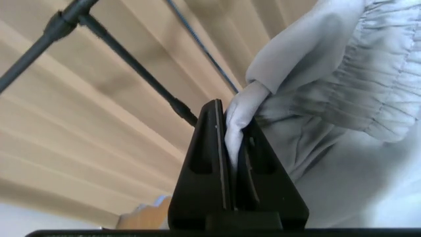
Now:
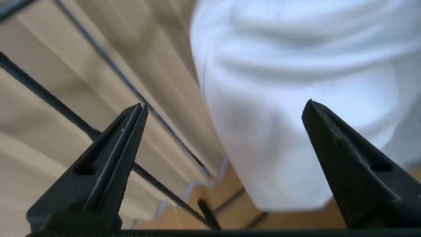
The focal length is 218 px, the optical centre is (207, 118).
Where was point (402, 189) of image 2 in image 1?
on the gripper
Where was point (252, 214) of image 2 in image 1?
hidden
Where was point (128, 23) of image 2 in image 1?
out of view
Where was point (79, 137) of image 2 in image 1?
[157, 100]
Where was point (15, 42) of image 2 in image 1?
[108, 11]
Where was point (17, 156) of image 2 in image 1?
[111, 112]
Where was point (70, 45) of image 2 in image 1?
[152, 10]
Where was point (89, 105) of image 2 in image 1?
[167, 70]
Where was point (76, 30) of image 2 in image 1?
out of view
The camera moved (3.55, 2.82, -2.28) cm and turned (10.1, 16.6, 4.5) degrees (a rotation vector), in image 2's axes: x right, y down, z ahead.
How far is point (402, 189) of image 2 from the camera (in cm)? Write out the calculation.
In image 1: it moves with the camera, so can't triangulate
Depth ~ 9.3 cm
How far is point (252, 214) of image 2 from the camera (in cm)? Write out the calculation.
In image 1: hidden, so can't triangulate
Depth ~ 110.4 cm
